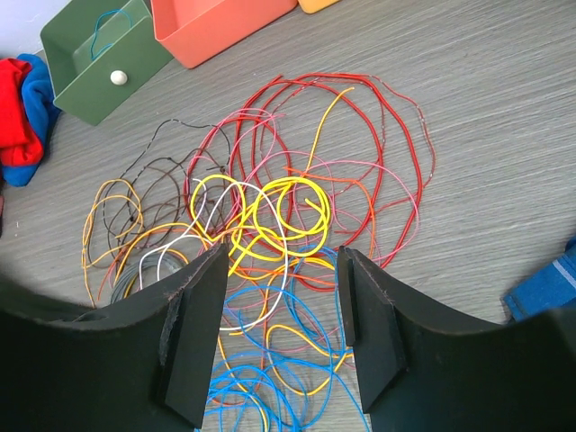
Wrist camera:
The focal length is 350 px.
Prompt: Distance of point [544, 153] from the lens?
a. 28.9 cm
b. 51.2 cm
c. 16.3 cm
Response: a.

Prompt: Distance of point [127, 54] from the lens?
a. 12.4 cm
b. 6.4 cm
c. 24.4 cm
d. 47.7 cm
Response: d.

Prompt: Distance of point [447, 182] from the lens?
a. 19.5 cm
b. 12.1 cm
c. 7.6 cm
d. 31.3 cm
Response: d.

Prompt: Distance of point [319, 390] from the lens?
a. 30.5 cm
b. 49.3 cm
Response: a.

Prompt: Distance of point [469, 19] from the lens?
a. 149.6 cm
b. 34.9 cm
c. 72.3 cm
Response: b.

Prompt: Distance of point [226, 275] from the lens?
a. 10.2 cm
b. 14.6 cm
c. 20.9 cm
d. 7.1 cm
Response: b.

